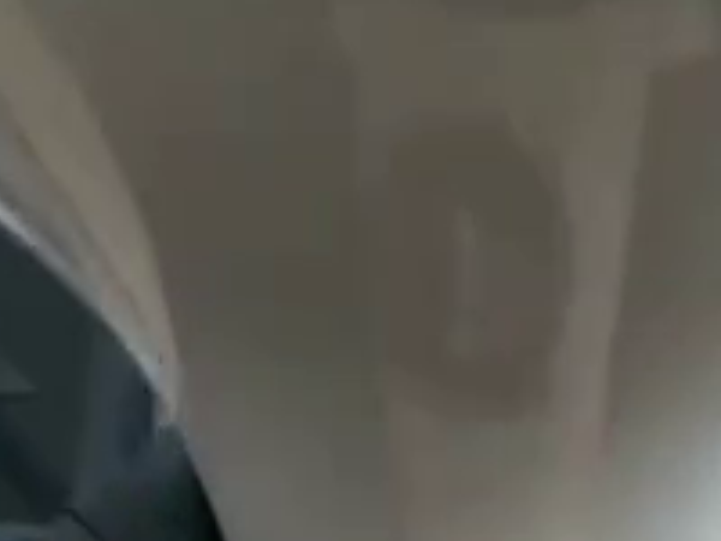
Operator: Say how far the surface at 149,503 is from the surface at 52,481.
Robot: Roughly 560 mm
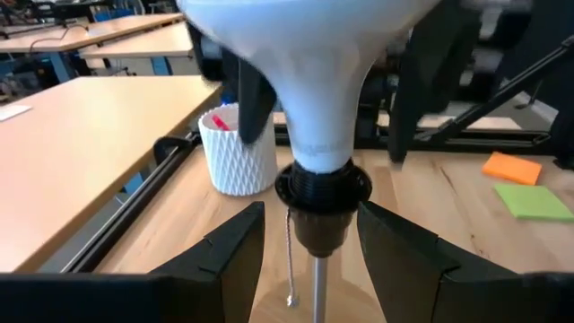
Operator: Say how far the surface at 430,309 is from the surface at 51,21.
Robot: Roughly 3873 mm
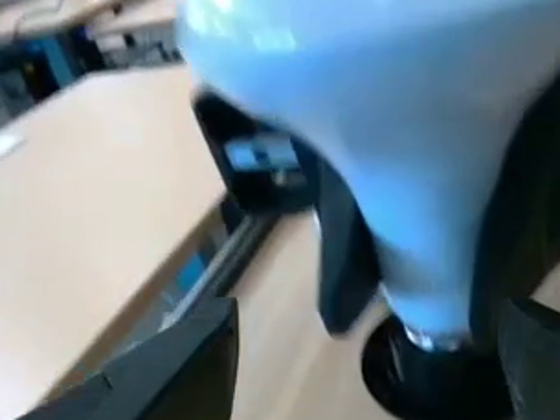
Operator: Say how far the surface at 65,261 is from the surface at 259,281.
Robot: Roughly 294 mm
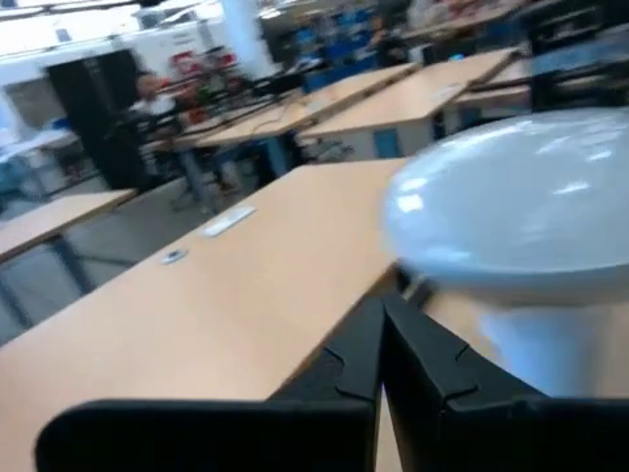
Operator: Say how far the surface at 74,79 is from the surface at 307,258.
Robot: Roughly 3425 mm
